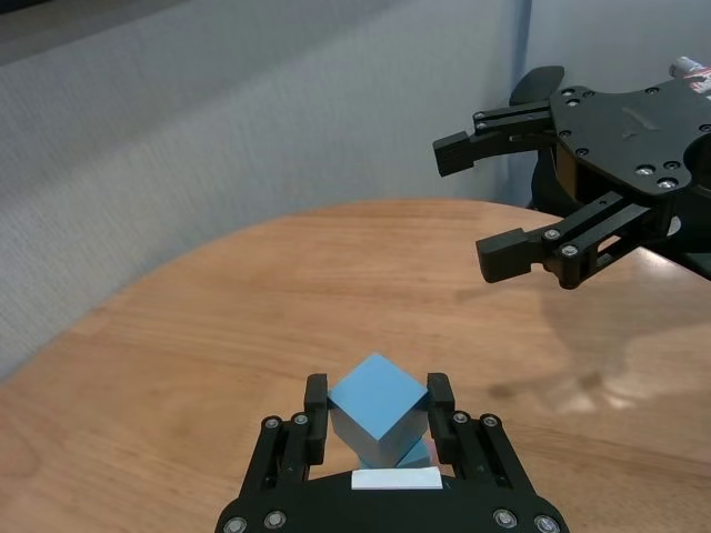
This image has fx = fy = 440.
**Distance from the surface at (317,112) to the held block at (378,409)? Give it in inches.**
20.9 inches

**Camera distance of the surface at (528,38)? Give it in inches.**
42.9 inches

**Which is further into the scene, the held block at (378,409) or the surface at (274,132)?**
the surface at (274,132)

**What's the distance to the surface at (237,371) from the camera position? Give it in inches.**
12.7 inches

